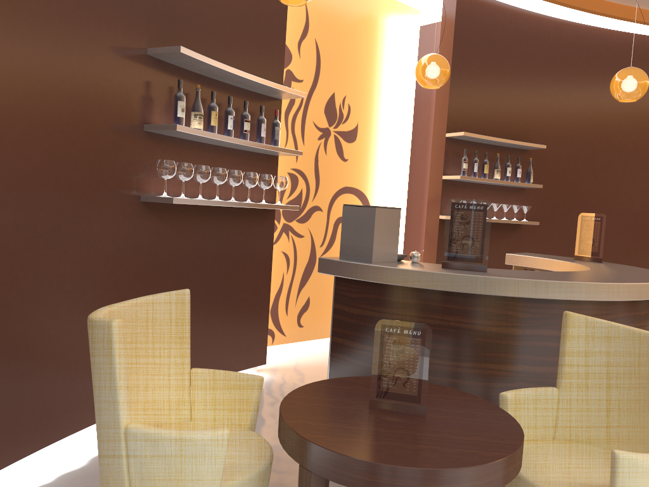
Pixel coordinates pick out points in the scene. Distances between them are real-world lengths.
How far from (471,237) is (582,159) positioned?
438 centimetres

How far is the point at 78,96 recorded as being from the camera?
2879 mm

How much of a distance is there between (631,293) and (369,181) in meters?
3.53

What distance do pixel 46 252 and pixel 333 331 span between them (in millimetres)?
1676

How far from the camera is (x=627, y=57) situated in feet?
22.7

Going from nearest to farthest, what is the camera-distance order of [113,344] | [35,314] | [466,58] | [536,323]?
[113,344] → [35,314] → [536,323] → [466,58]

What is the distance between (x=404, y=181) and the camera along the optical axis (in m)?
6.72

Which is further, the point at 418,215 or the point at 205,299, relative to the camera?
the point at 418,215

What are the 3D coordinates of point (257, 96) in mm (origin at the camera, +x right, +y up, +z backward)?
(-507, 1112, -4258)

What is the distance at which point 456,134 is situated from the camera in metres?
5.83

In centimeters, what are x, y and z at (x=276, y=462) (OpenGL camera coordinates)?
(-26, -120, -308)

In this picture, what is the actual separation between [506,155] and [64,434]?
5290 mm

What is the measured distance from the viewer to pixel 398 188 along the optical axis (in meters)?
6.66

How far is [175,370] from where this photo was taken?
2.38 meters

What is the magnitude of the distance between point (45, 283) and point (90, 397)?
0.76 m

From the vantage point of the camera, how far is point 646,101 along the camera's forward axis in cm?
702

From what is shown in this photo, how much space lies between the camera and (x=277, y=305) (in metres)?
5.63

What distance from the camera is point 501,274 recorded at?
3145mm

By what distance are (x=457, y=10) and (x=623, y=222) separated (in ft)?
11.3

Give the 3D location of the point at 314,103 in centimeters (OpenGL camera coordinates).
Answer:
(-10, 142, -570)

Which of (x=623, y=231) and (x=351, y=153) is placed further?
(x=623, y=231)

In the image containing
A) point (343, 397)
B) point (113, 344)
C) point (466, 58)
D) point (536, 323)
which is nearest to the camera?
point (113, 344)

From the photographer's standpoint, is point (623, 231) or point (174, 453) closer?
point (174, 453)
